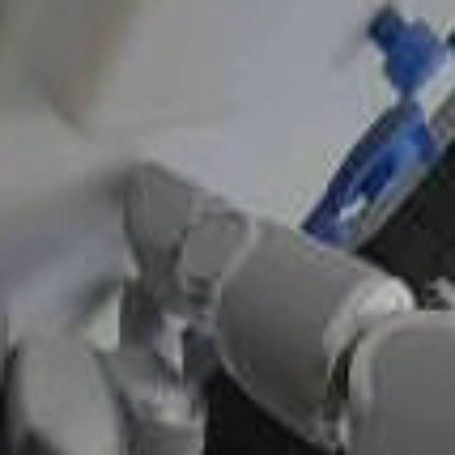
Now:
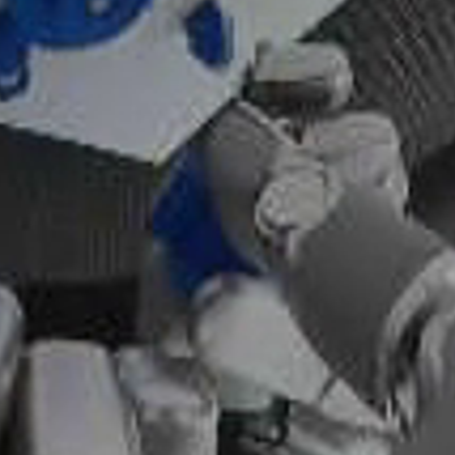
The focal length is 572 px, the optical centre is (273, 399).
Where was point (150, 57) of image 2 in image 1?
hidden
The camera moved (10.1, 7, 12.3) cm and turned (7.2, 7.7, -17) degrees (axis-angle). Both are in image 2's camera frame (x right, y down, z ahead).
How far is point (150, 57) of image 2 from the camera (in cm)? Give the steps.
Same point in image 1: hidden, so can't triangulate
Depth: about 24.9 cm
